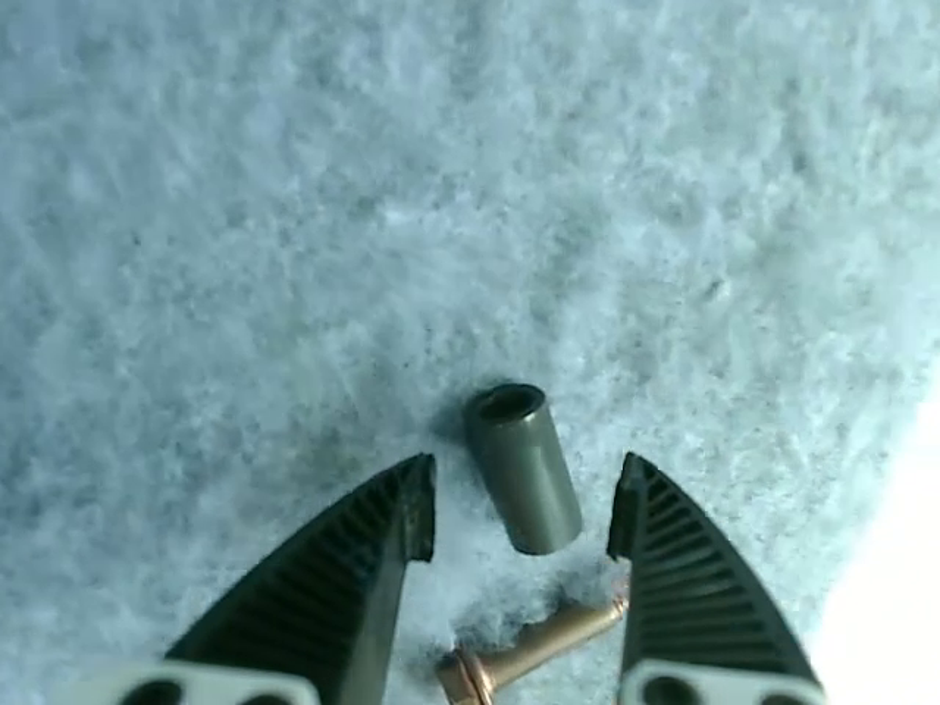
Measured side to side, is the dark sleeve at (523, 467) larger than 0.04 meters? No
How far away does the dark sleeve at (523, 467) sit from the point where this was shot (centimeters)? Around 13.8 centimeters.
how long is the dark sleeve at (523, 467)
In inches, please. Roughly 1.5 inches.
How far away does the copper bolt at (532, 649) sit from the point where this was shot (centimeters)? The camera is 16.1 centimeters from the copper bolt at (532, 649).
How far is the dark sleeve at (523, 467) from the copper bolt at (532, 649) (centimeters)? Approximately 5.4 centimeters.
